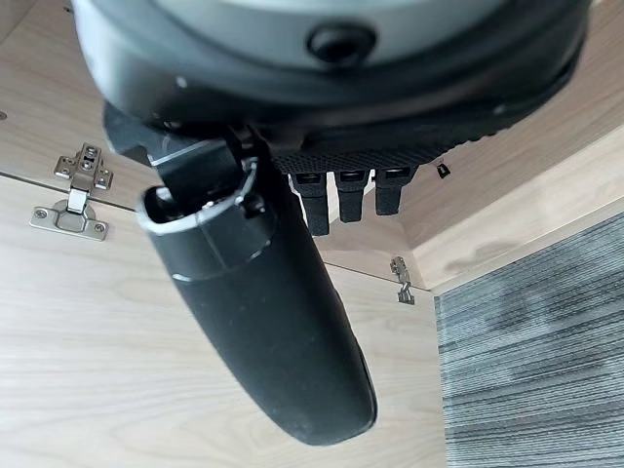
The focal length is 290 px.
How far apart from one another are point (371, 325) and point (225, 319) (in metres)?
0.514

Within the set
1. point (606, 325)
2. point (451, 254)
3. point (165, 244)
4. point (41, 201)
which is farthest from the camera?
point (451, 254)

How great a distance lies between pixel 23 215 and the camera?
0.956ft

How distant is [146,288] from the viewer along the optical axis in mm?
342

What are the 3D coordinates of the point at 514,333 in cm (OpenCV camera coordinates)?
(40.3, 18.0, 58.6)

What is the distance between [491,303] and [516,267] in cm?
8.9

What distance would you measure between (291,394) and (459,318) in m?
0.690

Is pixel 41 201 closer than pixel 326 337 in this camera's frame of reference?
No

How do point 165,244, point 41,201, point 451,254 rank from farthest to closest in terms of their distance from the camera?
point 451,254, point 41,201, point 165,244

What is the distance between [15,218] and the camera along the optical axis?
0.941 feet

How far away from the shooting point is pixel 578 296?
52.1cm

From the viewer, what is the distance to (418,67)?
4.7 cm

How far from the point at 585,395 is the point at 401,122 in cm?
67.7

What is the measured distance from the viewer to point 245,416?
375 millimetres

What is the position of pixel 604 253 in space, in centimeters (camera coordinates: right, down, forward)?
(50.5, 1.9, 50.6)

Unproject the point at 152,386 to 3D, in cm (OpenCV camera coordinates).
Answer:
(-17.2, 15.7, 32.4)

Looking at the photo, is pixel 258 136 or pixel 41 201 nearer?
pixel 258 136

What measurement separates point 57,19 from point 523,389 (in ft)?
3.025

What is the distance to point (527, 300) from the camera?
579 mm

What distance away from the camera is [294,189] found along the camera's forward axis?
132 millimetres

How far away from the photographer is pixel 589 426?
0.476m

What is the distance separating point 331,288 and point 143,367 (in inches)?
12.90

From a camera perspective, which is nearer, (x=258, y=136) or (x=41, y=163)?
(x=258, y=136)
